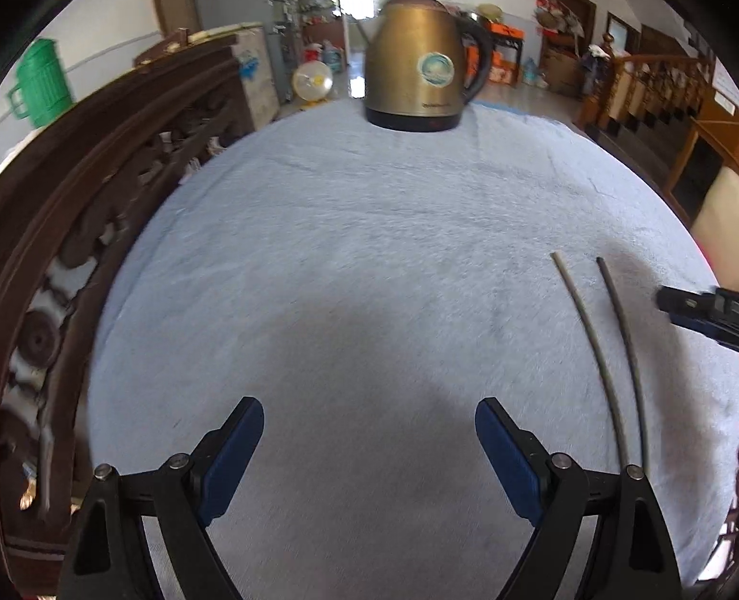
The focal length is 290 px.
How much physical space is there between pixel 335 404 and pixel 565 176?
0.38 meters

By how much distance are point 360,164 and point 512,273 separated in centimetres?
20.1

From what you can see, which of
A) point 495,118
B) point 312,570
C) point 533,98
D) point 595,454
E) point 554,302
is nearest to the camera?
point 312,570

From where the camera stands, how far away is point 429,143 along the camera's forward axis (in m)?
0.33

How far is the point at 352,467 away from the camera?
0.459 feet

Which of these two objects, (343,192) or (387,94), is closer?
(343,192)

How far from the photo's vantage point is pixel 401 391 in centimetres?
16.4

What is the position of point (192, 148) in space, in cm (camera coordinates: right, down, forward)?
(-31.7, -28.2, 41.0)

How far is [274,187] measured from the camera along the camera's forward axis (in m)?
0.29

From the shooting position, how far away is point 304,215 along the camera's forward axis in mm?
256

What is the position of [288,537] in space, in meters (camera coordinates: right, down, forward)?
(-0.044, 0.128, 0.116)

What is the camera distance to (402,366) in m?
0.17

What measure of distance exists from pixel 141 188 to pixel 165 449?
0.35 metres

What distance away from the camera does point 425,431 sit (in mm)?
150

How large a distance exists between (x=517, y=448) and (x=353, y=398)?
106mm

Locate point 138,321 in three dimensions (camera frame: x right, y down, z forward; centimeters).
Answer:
(-20.5, 1.5, 20.2)

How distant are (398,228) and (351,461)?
0.18m

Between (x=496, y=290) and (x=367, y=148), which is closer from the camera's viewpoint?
(x=496, y=290)

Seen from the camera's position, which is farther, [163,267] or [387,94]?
[387,94]

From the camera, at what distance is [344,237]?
0.24m

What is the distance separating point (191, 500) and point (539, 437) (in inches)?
6.93

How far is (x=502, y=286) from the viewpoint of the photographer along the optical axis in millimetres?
202

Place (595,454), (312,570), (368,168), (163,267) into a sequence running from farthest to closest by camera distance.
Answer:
1. (368,168)
2. (163,267)
3. (595,454)
4. (312,570)
